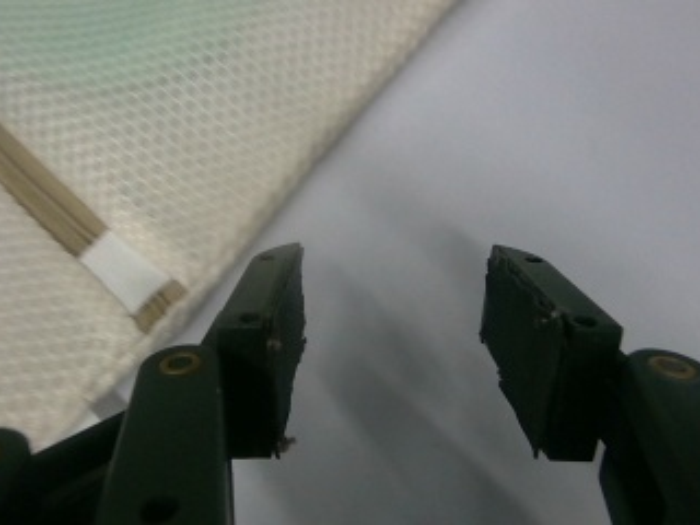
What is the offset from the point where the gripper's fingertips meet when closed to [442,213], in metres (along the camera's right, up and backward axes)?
(0.020, 0.021, -0.030)

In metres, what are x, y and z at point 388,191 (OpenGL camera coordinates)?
(0.011, 0.021, -0.144)

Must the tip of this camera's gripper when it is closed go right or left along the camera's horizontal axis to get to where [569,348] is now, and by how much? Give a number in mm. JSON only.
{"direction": "right", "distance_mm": 25}

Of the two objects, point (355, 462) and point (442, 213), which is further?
point (442, 213)

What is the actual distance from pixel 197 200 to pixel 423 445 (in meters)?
0.09

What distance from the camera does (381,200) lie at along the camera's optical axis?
0.14 m

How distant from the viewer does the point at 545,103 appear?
0.16 m

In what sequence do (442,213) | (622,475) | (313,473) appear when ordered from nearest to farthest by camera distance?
(622,475) → (313,473) → (442,213)

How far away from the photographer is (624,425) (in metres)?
0.07

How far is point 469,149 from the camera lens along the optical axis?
149 mm

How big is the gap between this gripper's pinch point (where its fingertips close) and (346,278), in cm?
2.4

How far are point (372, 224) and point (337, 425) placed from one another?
0.187 ft

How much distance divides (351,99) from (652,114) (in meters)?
0.10

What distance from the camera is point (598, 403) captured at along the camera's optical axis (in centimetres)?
7.3

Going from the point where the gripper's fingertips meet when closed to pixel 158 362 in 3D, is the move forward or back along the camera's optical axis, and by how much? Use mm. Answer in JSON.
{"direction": "back", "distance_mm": 43}

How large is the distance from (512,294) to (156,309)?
3.53 inches

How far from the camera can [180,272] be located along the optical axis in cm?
12.9

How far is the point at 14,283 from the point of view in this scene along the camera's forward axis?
0.423 feet

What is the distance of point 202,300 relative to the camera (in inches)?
5.11

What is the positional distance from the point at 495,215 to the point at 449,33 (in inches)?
2.69

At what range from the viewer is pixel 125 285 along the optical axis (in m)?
0.13

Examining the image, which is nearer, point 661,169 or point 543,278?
point 543,278

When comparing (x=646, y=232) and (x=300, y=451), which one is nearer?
(x=300, y=451)

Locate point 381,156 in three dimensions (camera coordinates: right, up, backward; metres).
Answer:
(0.010, 0.033, -0.147)

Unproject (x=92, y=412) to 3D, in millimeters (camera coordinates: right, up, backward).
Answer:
(-61, -36, -113)

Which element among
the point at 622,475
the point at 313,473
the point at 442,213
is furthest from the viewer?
the point at 442,213

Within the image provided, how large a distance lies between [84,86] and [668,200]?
0.18 m
